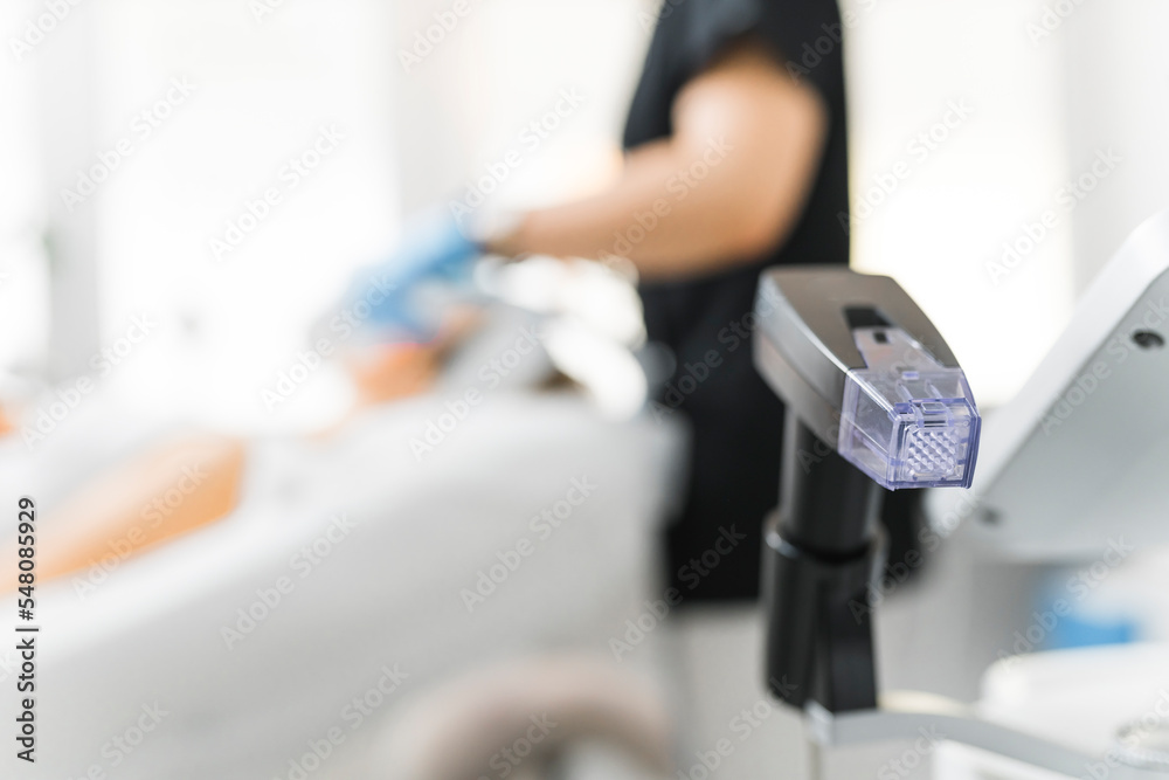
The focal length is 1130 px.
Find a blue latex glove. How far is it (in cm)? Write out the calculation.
Pixel: (408, 274)
Opposite edges: (366, 325), (458, 228)
Size in pixels = sqrt((458 - 366)**2 + (325 - 228)**2) = 134 px
Real size ~ 15.0 cm
Distance from the camera = focal length * real size / size in pixels = 1130 * 15.0 / 134 = 126.5 cm
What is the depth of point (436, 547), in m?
0.96
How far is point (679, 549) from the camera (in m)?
1.12
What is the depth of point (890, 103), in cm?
175.3
